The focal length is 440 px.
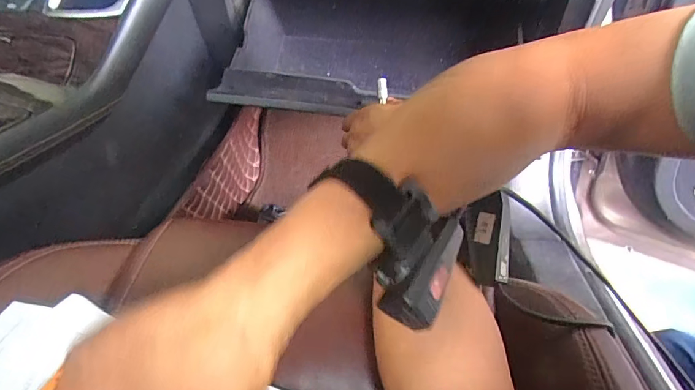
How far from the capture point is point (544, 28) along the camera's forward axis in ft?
1.74

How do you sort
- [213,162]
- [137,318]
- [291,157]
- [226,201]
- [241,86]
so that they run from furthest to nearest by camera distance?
1. [291,157]
2. [226,201]
3. [213,162]
4. [241,86]
5. [137,318]

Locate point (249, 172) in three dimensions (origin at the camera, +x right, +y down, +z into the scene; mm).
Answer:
(-223, -50, 987)

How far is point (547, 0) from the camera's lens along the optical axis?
0.50 metres

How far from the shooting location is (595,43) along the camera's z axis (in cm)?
26.9

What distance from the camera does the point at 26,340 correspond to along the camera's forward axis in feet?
0.94

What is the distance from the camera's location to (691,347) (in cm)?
65.0

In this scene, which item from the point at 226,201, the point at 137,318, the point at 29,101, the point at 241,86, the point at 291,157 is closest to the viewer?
the point at 137,318

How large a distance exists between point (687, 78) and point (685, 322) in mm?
1250

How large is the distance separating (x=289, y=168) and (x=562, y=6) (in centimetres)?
68.1

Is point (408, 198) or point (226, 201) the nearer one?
point (408, 198)

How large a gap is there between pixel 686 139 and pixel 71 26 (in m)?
0.56

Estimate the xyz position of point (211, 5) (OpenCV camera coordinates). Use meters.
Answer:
(-0.188, -0.262, 0.597)

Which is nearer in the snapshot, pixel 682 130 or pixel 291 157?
pixel 682 130

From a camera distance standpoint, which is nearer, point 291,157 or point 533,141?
point 533,141

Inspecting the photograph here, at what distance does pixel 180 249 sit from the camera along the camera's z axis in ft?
1.40

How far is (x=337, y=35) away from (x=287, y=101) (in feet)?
0.81

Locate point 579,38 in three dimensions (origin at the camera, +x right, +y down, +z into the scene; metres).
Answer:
(0.149, -0.101, 0.282)

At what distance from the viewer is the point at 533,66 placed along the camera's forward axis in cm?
27.1

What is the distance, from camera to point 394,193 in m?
0.23

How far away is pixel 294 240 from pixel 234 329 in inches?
1.91

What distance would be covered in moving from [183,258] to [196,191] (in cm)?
25.6

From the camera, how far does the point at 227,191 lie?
0.82 metres
